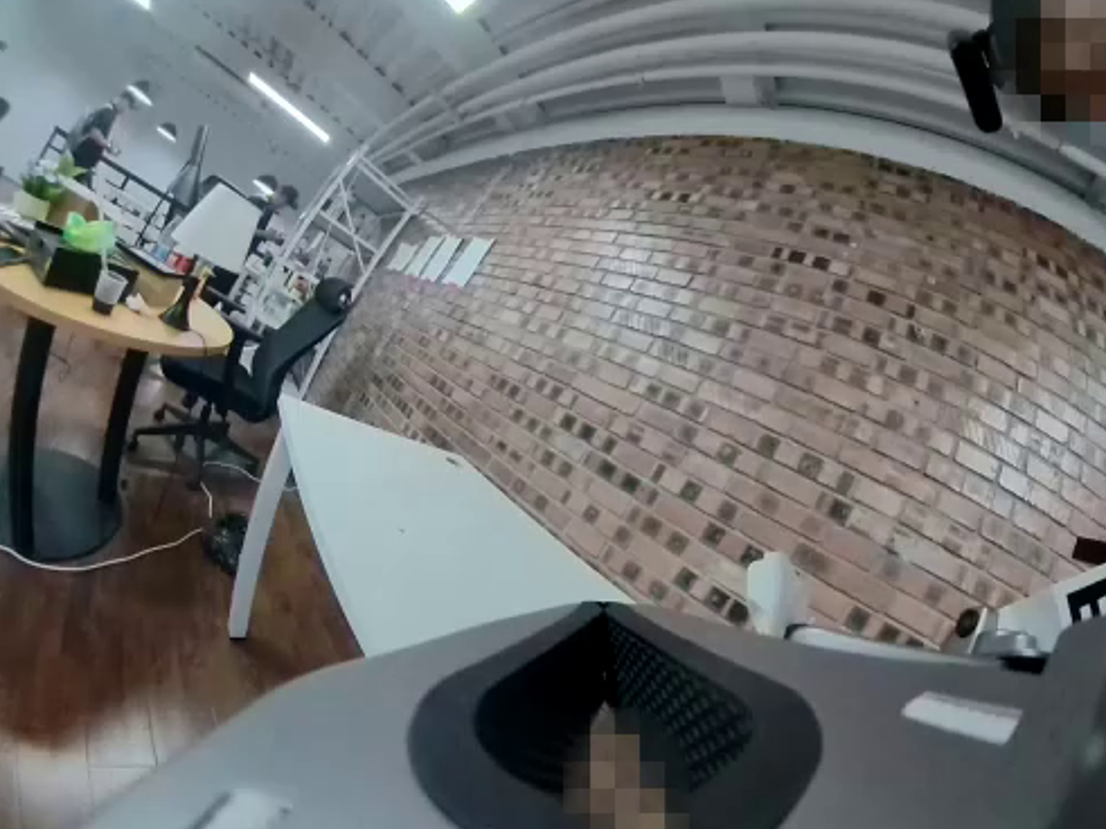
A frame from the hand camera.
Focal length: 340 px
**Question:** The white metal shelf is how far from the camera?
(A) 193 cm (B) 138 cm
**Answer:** A

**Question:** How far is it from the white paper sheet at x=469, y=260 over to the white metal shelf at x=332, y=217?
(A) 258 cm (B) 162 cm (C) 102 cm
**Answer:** B

